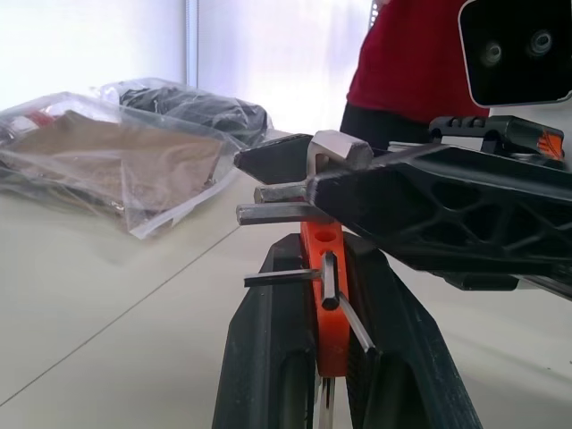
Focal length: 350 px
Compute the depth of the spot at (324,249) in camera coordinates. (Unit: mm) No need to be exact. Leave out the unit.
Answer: 72
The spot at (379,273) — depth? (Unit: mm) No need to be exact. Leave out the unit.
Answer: 69
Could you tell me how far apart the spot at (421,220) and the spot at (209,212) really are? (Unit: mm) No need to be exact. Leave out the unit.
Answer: 316
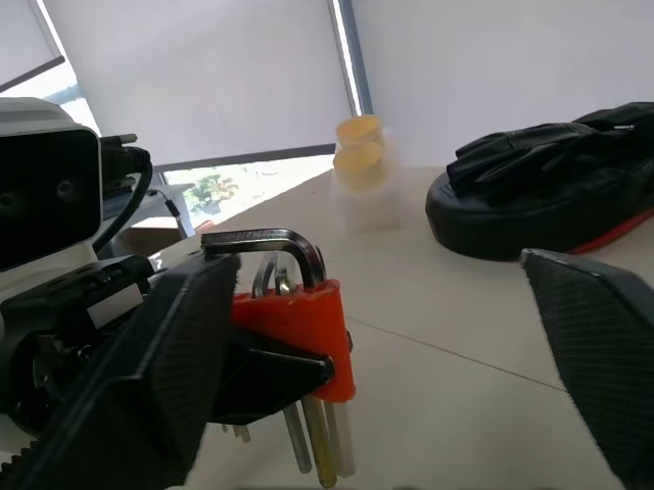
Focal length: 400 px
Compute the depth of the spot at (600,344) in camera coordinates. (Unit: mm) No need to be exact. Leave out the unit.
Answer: 72
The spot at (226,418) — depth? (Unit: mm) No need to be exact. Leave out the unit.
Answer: 108
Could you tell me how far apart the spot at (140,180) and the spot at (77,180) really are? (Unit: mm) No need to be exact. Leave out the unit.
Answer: 52
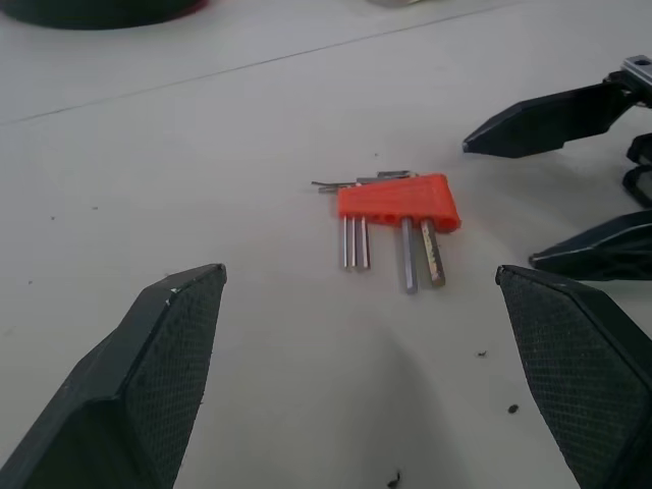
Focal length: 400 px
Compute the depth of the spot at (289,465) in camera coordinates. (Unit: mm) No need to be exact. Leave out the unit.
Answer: 99
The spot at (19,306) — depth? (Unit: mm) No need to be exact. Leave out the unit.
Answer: 130
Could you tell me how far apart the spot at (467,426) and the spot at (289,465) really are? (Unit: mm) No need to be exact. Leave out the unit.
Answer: 50
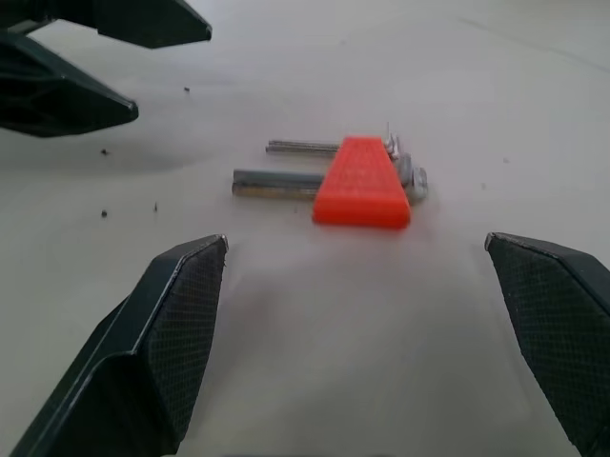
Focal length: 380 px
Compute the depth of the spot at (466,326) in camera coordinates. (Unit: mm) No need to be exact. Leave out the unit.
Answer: 90
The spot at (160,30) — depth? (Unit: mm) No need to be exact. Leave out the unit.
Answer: 157
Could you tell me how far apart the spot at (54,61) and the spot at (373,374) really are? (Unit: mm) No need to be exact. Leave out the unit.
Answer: 116
